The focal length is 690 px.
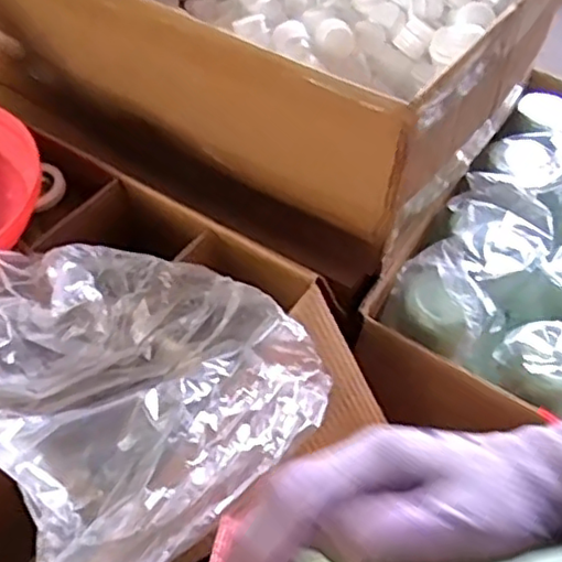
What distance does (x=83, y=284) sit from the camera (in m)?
0.50

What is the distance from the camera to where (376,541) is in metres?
0.26

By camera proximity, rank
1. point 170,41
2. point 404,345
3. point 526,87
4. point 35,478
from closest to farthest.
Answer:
point 35,478
point 170,41
point 404,345
point 526,87

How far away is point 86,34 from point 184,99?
12.9 cm

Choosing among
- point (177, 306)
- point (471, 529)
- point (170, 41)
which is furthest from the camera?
point (170, 41)

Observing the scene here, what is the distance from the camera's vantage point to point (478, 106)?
0.66 m

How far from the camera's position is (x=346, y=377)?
0.60m

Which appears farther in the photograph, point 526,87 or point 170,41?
point 526,87

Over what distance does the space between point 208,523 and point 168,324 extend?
6.59 inches

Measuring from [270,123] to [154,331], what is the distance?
21.6cm

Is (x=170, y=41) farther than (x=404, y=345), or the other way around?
(x=404, y=345)

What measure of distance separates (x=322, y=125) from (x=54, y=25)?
1.048 ft

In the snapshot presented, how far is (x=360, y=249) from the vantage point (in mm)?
720

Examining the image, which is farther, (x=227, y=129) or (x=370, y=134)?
(x=227, y=129)

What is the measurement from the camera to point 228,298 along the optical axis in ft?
1.75

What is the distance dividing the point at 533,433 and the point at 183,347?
0.29 metres

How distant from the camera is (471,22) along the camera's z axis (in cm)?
69.0

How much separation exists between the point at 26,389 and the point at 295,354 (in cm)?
18.6

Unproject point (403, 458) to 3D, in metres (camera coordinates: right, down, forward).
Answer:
(0.050, 0.071, 0.286)

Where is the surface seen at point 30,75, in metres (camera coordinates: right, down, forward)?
(-0.303, -0.250, 0.845)

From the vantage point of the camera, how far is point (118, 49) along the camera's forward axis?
26.25 inches

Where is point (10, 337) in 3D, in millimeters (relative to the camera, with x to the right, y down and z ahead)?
(-179, 36, 482)

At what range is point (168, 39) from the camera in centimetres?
61.1
